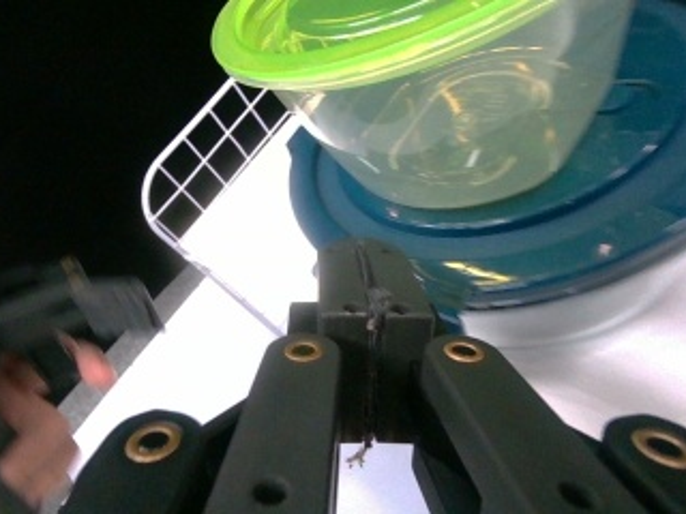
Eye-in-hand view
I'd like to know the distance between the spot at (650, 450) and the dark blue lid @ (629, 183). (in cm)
8.8 centimetres
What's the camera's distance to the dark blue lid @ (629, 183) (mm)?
125 millimetres
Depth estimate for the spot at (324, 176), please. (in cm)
18.0 centimetres
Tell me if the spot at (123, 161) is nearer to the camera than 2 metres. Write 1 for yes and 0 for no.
1
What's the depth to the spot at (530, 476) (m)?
0.051 metres
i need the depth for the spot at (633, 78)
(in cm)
14.5 centimetres
